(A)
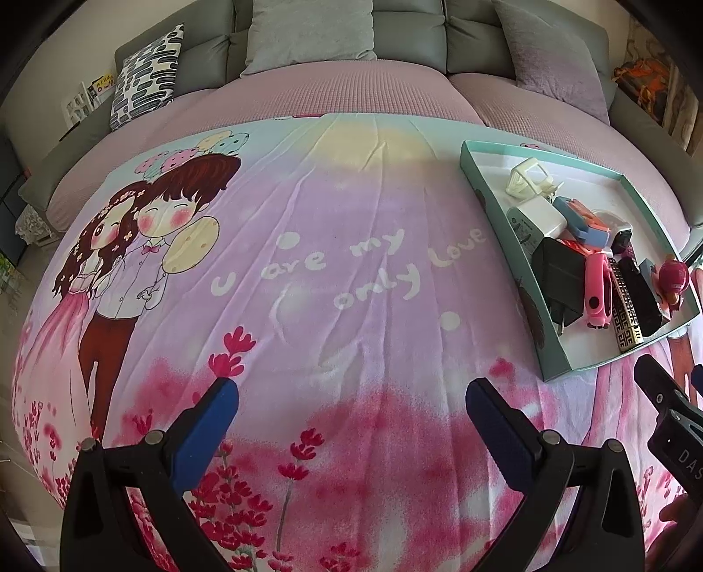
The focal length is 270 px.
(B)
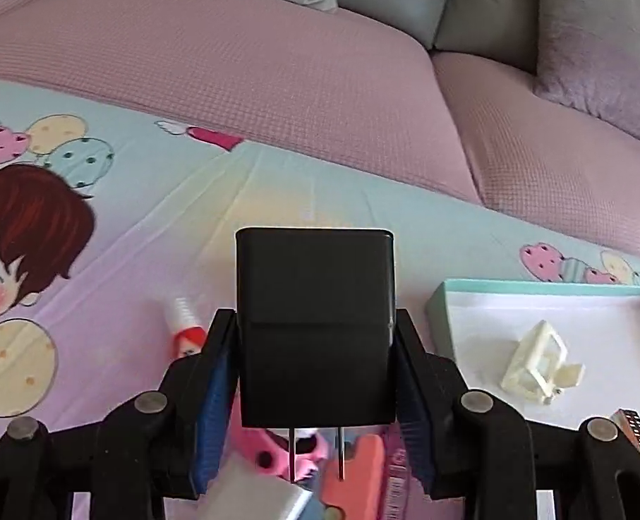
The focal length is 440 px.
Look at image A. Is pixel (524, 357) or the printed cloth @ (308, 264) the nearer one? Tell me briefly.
It's pixel (524, 357).

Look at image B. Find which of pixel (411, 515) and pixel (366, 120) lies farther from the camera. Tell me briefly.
Pixel (366, 120), I'd say.

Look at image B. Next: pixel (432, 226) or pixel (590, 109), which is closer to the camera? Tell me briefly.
Pixel (432, 226), I think.

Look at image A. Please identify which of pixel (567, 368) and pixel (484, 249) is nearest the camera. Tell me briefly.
Looks like pixel (567, 368).

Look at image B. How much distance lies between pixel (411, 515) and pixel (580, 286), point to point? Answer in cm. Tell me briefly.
23.5 centimeters

